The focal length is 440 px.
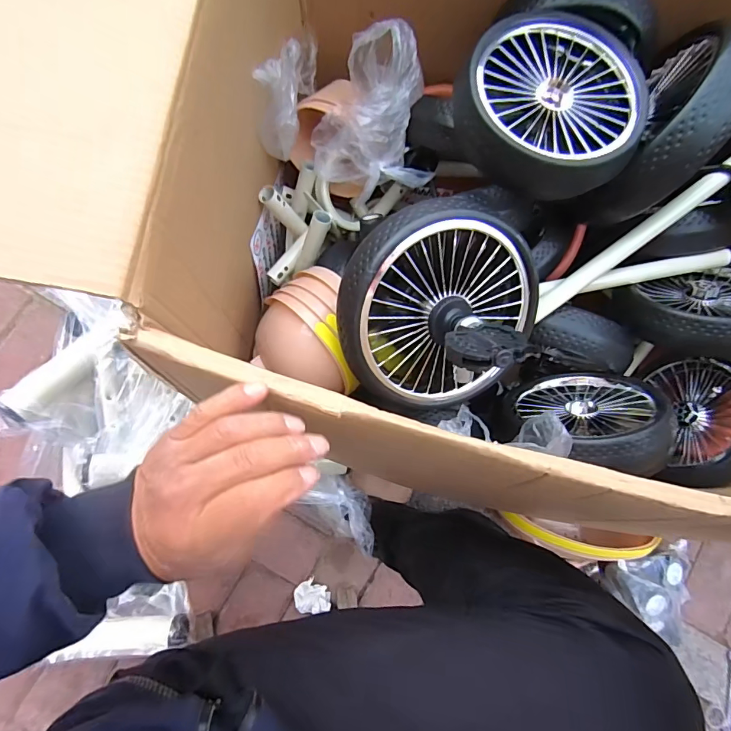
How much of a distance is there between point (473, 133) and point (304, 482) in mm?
415

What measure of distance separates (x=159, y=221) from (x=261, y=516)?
21.1 centimetres

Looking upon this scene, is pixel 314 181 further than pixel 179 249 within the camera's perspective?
Yes

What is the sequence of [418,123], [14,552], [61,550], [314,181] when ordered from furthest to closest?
1. [314,181]
2. [418,123]
3. [61,550]
4. [14,552]

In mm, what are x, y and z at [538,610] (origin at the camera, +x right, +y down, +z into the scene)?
(155, 220, 386)

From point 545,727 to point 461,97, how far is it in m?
0.58

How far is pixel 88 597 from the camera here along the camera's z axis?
10.90 inches

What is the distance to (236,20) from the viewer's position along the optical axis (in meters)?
0.40

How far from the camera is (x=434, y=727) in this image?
32.5 cm

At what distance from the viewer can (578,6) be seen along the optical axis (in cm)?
49.4

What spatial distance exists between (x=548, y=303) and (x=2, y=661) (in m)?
0.63

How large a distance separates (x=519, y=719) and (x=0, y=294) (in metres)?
1.00

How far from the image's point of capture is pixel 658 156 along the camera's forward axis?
18.69 inches

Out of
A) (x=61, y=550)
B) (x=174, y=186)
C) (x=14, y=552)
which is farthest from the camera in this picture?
(x=174, y=186)

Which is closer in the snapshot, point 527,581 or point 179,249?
point 179,249

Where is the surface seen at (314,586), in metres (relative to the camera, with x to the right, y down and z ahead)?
(-0.089, 0.386, 0.753)

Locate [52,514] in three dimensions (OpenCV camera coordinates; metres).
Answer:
(-0.195, 0.093, 0.270)

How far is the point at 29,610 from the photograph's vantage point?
0.752ft

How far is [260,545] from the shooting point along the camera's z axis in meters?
0.76

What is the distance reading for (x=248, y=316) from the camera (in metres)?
0.63

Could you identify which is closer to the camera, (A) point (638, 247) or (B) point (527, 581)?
(B) point (527, 581)

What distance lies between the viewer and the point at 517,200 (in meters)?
0.54

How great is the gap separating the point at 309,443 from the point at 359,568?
58.5 centimetres
